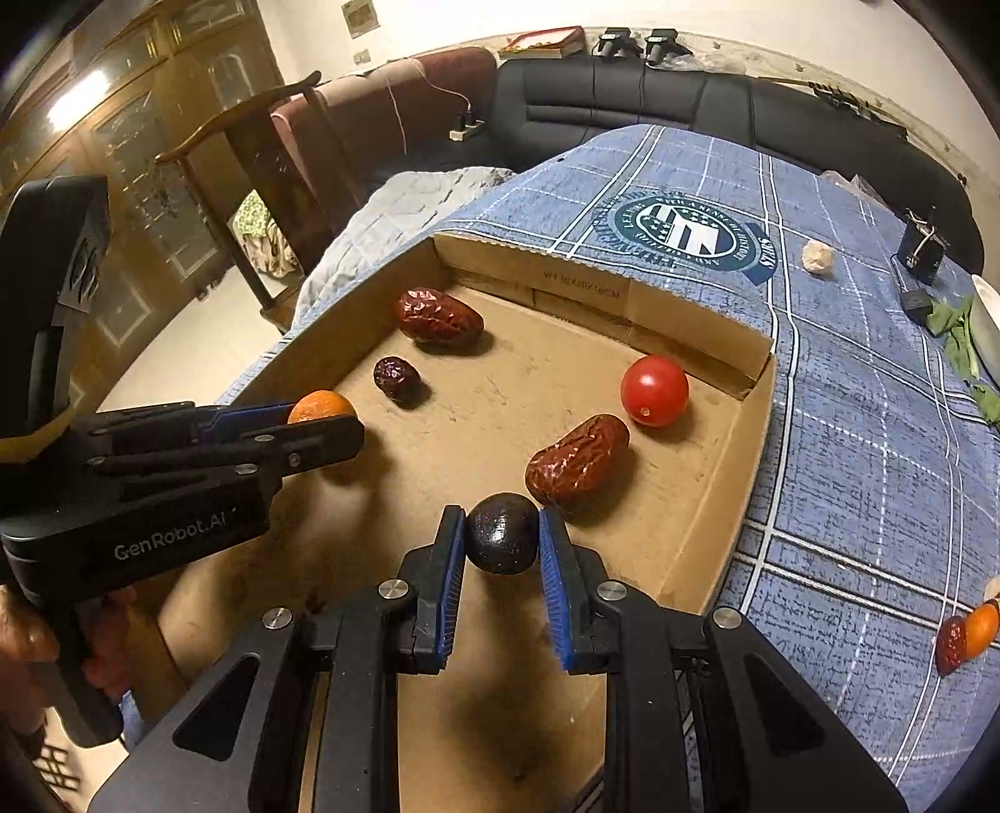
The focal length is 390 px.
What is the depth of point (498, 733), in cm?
9.7
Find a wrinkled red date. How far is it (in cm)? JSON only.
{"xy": [574, 467], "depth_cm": 12.7}
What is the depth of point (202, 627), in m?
0.125
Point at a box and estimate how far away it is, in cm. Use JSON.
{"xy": [501, 732], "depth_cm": 9.7}
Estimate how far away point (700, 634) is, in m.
0.063
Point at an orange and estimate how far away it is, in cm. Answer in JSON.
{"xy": [317, 404], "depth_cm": 15.0}
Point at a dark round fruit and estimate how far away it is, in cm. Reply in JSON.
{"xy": [501, 543], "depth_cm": 10.9}
